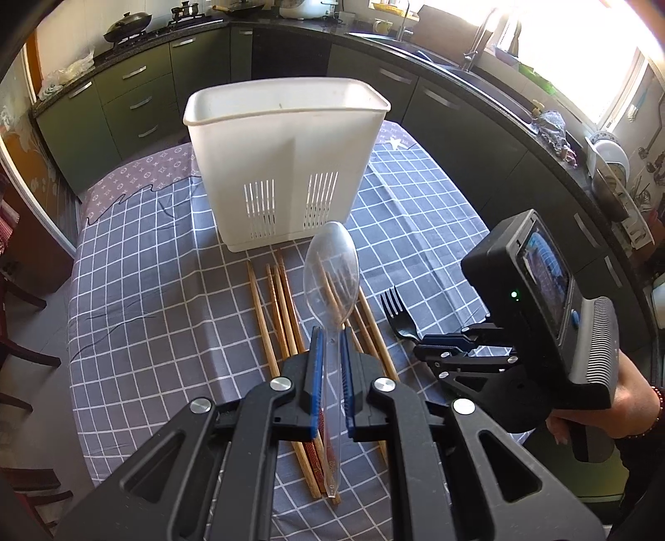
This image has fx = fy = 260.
> From where this photo was taken, how far away is point (423, 331)?
Options: 479 millimetres | 248 millimetres | 925 millimetres
248 millimetres
> From where this photo was taken, how far away is point (178, 234)?
Options: 257 millimetres | 177 millimetres
257 millimetres
> From where this photo was taken, how far away is point (284, 337)?
Options: 109 millimetres | 222 millimetres
222 millimetres
> From where this photo was taken, how far away is point (431, 324)?
Options: 90 millimetres | 53 millimetres | 254 millimetres | 151 millimetres
254 millimetres
> From where this photo was taken, how far away is point (355, 383)?
Options: 12 millimetres | 23 millimetres | 82 millimetres | 43 millimetres
82 millimetres
